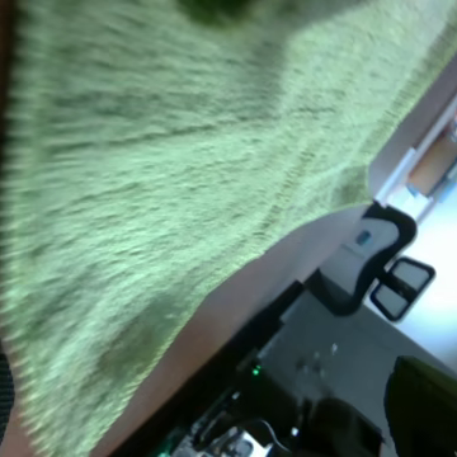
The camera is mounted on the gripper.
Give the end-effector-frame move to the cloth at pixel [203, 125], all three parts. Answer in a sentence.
In the tool frame, the cloth at pixel [203, 125] is offset from the fingertips by 0.004 m right, 0.049 m up and 0.037 m forward.
